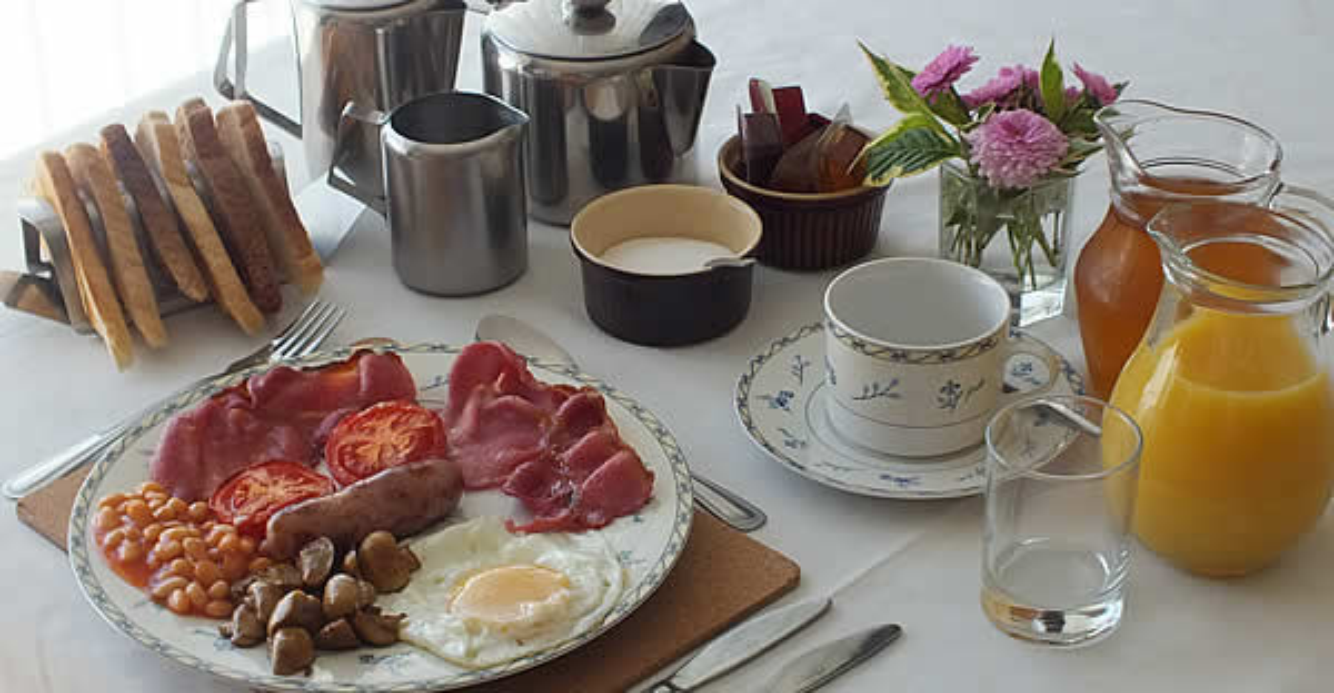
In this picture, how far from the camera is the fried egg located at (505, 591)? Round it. Close to 93 centimeters.
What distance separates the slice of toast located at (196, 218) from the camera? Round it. The camera is 114 centimeters from the slice of toast located at (196, 218).
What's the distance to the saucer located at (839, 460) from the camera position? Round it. The saucer located at (839, 460) sits about 103 centimeters away.
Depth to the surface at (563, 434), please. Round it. 104 centimeters from the camera.
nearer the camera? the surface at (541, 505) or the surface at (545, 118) Should be the surface at (541, 505).
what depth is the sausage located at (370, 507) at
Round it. 96 centimeters.
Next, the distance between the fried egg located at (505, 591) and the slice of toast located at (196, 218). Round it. 31 centimeters
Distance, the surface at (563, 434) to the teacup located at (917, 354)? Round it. ~16 centimeters
